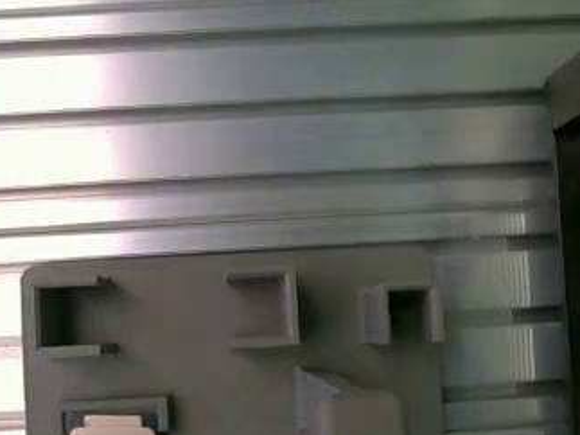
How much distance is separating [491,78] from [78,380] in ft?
0.90

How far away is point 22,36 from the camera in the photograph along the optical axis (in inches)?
15.23

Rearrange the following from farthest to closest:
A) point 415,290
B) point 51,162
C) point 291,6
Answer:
point 291,6, point 51,162, point 415,290

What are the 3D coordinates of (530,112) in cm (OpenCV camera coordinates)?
(13.1, -5.6, 40.8)

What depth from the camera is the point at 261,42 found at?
400 mm

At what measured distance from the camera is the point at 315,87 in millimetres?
398

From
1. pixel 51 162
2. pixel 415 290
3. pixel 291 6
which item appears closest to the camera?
pixel 415 290

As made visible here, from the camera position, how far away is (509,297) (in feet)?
1.29

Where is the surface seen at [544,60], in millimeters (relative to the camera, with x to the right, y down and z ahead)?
(139, -85, 413)

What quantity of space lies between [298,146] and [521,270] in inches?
5.43

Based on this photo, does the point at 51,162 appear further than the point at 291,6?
No

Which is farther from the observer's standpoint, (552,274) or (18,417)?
(552,274)

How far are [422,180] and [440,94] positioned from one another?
48mm

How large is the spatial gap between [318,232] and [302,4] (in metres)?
0.12

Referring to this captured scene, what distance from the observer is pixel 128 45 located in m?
0.39

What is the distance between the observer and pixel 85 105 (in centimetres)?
38.4

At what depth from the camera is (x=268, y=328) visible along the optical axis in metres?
0.37

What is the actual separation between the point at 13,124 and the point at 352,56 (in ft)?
0.62

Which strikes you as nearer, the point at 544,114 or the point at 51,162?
the point at 51,162

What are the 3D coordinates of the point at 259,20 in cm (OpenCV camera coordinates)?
(-1.7, -10.6, 40.1)

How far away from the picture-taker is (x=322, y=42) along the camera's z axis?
40.2 cm

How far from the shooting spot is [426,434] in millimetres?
373

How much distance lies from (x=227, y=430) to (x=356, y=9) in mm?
238
